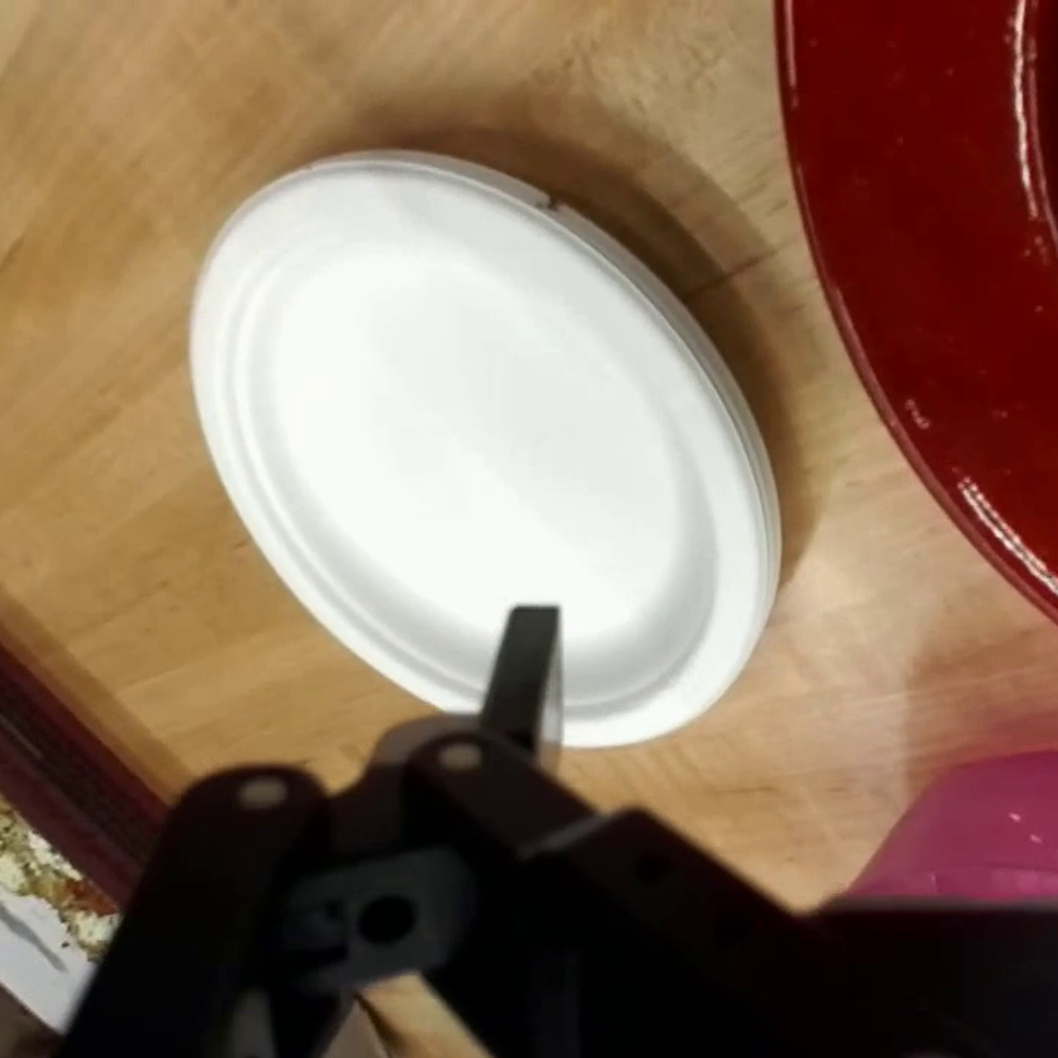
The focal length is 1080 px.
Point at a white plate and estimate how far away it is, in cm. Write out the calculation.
Pixel: (485, 443)
Endpoints: (243, 205), (727, 688)
Span in the image = √((727 - 243)² + (688 - 205)²) = 684 px
Real span ≈ 14.6 cm
Distance from the camera = focal length × real span / span in the image = 1080 × 14.6 / 684 = 23.1 cm
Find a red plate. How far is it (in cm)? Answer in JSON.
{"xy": [935, 85], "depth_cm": 15.6}
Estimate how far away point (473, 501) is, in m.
0.263
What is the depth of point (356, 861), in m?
0.108
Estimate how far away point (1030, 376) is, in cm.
17.3
